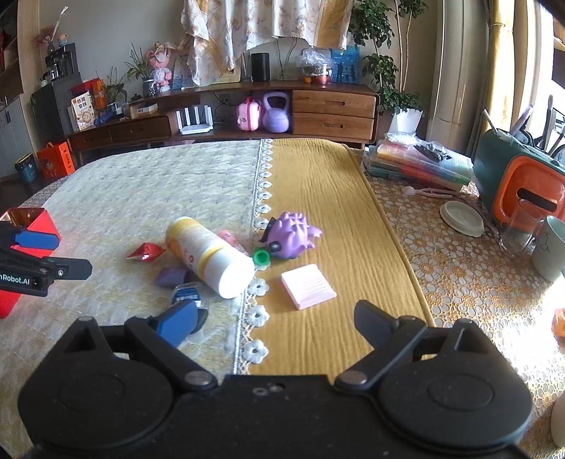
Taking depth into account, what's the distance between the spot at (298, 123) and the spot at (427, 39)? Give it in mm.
1080 mm
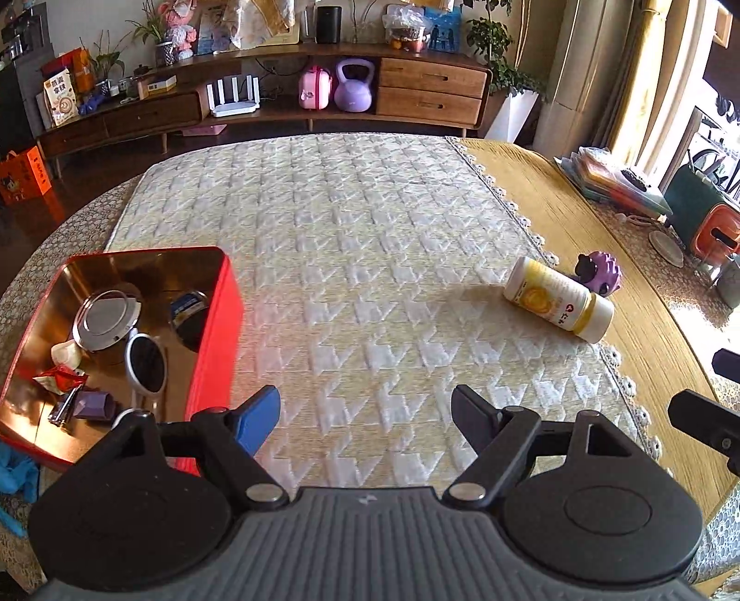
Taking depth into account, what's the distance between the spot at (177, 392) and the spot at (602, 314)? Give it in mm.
366 mm
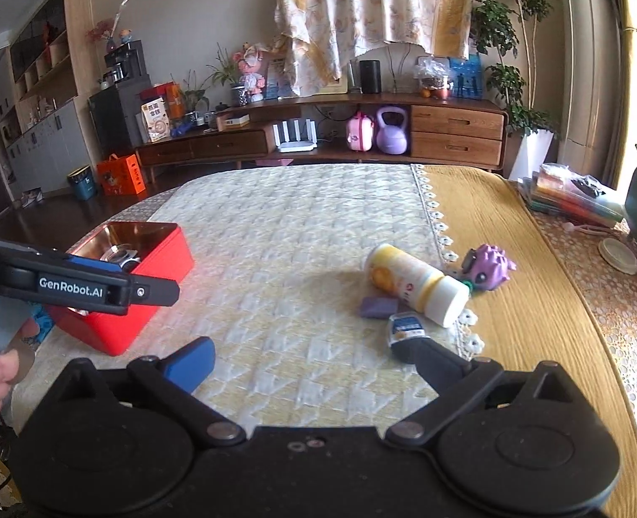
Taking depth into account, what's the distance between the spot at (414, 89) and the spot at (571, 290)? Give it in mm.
1752 mm
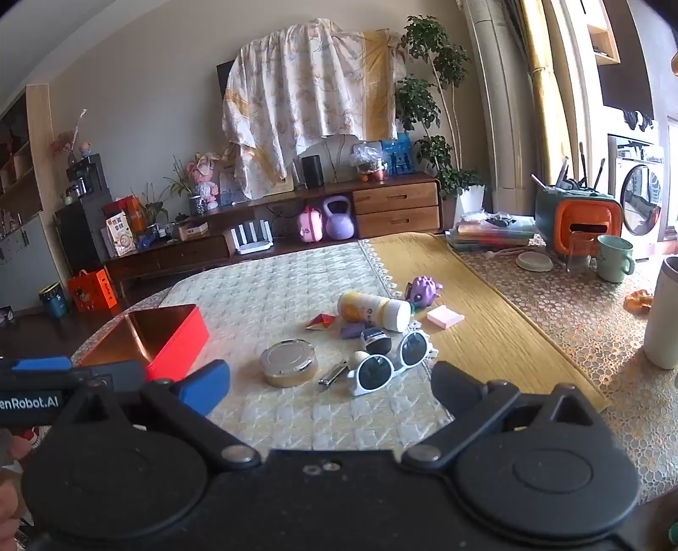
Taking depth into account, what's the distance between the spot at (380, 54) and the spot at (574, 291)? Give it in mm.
1900 mm
